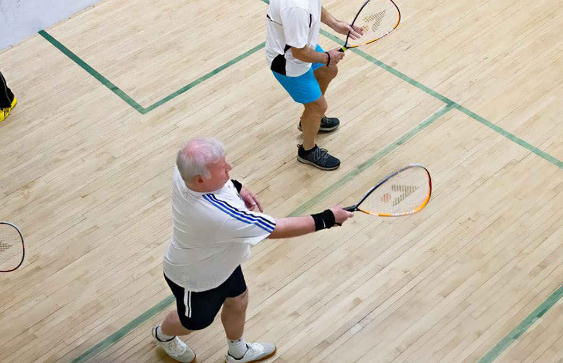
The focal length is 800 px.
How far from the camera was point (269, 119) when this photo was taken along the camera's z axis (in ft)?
15.8

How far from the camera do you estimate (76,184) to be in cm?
444

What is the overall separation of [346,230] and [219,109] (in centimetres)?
125

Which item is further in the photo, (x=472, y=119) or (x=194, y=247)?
(x=472, y=119)

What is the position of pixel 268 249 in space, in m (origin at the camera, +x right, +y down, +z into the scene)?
(-0.07, 0.34, 4.04)

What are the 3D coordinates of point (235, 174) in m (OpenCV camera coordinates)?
(-0.26, -0.04, 4.44)

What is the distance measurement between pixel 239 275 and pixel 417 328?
970 millimetres

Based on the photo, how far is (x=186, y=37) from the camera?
548 cm

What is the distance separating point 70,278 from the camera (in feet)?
12.9

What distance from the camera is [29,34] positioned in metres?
5.59

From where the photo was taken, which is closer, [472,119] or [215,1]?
[472,119]

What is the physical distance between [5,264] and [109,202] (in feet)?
2.60

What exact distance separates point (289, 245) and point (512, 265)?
1.08 m

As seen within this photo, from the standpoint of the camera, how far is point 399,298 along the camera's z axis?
3.81 meters

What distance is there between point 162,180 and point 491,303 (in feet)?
6.02

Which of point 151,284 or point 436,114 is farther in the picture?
point 436,114

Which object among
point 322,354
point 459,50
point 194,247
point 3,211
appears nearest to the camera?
point 194,247

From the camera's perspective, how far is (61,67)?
528 centimetres

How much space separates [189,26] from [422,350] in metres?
2.98

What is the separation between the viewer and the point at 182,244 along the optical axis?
2.93m

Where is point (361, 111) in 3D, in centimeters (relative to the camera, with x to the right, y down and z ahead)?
(48, -42, 485)

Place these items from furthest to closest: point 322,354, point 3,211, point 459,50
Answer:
1. point 459,50
2. point 3,211
3. point 322,354

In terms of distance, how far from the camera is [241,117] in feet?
15.9
